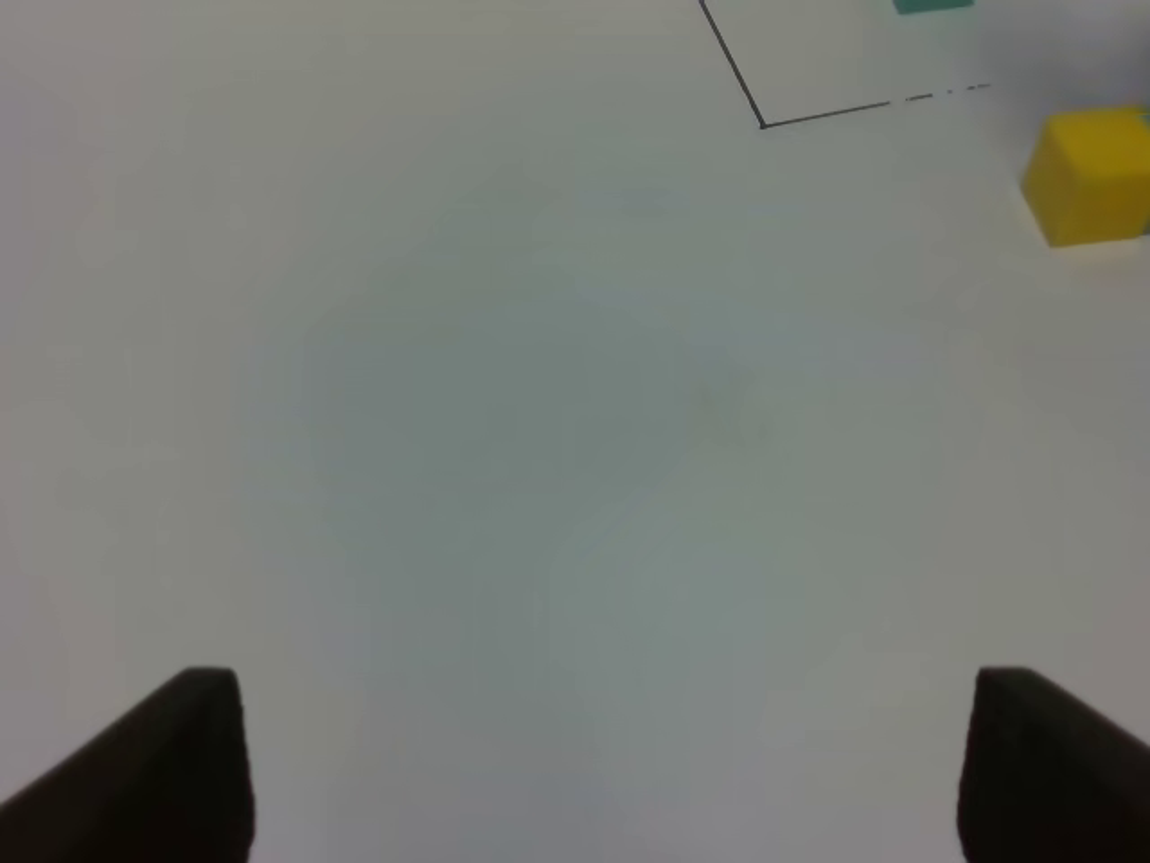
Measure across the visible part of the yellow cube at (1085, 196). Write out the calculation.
Real size ~ 5.8 cm
Opposite edges: (1085, 110), (1085, 243)
Apparent size = 243 - 110 = 133 px
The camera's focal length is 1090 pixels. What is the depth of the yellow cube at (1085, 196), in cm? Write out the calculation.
Distance from the camera = focal length * real size / apparent size = 1090 * 5.8 / 133 = 47.5 cm
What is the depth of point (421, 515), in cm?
40.0
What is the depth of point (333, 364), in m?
0.447
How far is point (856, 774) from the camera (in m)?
0.338
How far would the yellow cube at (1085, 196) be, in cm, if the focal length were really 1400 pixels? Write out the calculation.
Distance from the camera = focal length * real size / apparent size = 1400 * 5.8 / 133 = 61.1 cm
